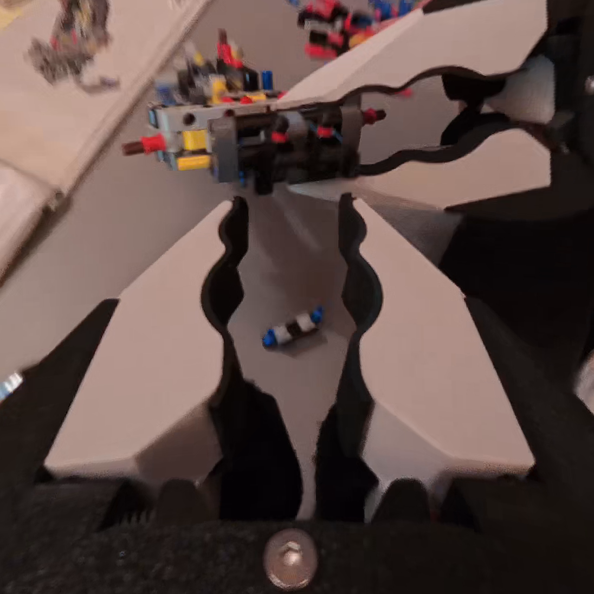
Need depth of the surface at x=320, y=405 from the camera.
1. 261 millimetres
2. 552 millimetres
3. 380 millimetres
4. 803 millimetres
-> 1. 261 millimetres
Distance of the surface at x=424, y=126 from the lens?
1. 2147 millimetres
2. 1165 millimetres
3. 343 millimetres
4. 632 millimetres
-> 3. 343 millimetres
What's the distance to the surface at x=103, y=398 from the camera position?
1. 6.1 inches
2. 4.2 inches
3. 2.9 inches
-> 3. 2.9 inches
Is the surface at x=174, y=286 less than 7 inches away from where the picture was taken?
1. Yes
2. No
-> 1. Yes
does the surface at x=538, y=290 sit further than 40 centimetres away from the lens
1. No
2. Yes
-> 1. No
